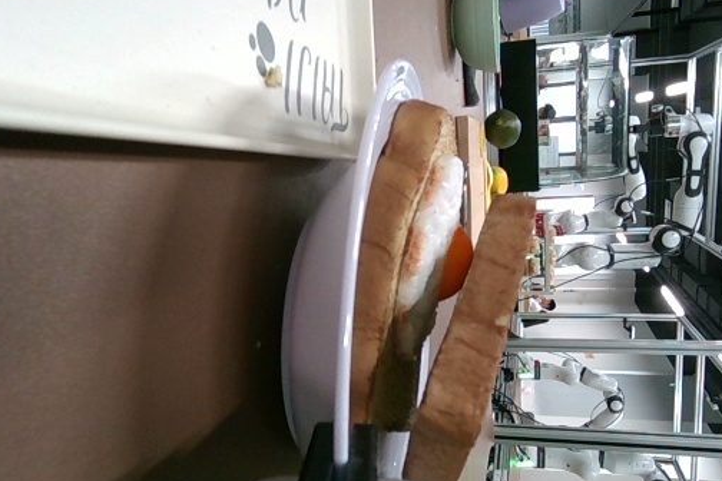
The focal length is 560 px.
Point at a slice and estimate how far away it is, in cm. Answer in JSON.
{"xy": [463, 377], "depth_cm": 17.3}
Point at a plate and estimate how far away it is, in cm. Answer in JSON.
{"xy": [323, 272], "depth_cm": 16.7}
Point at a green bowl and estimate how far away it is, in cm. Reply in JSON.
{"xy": [476, 7], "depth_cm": 69.4}
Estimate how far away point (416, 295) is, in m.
0.184
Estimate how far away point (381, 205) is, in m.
0.175
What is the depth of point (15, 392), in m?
0.100
